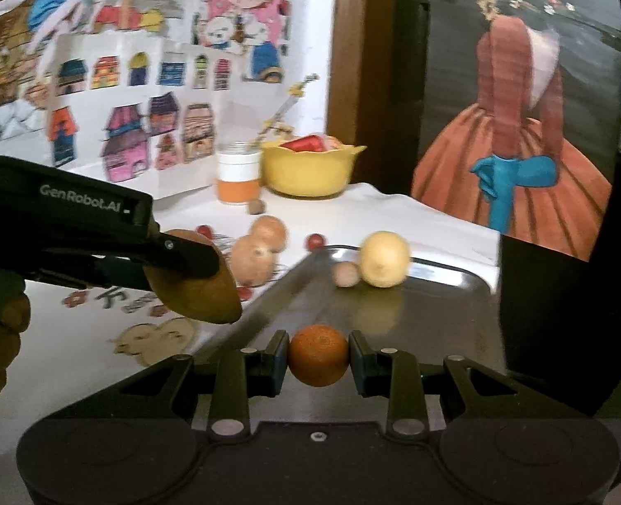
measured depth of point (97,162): 0.341 metres
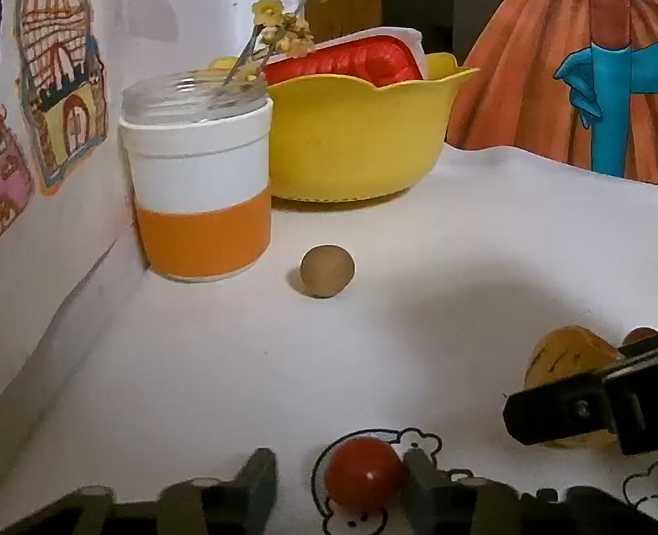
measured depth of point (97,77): 0.227 metres
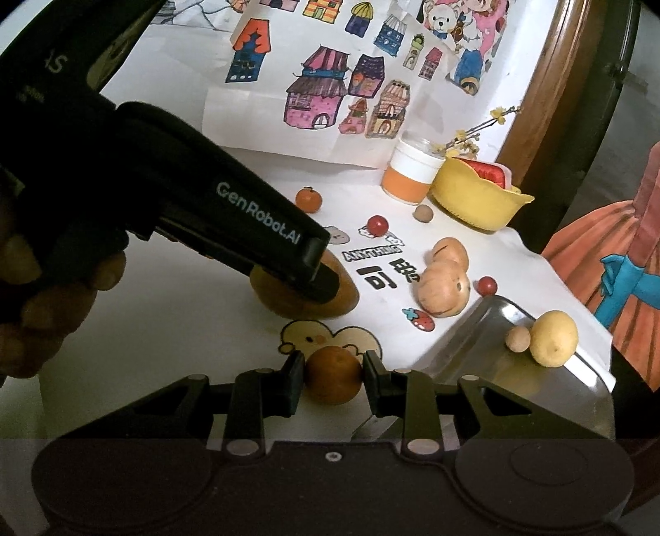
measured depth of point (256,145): 0.327 metres
